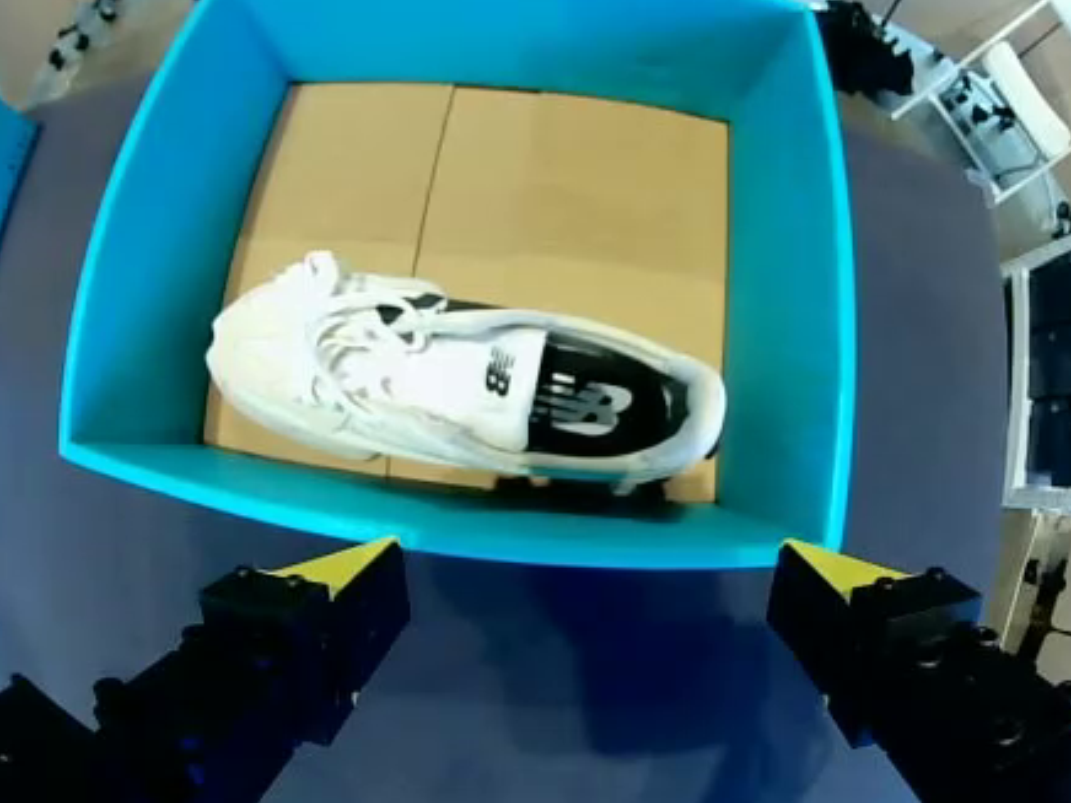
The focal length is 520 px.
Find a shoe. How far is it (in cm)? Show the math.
Pixel: (463, 384)
Endpoints: (445, 465), (486, 308)
Size in the image = sqrt((486 - 445)^2 + (465 - 308)^2) = 162 px
Real size: about 7.1 cm
Distance = focal length * real size / size in the image = 520 * 7.1 / 162 = 22.8 cm
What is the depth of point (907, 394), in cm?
36.2
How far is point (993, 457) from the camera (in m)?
0.370
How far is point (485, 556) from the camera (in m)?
0.174
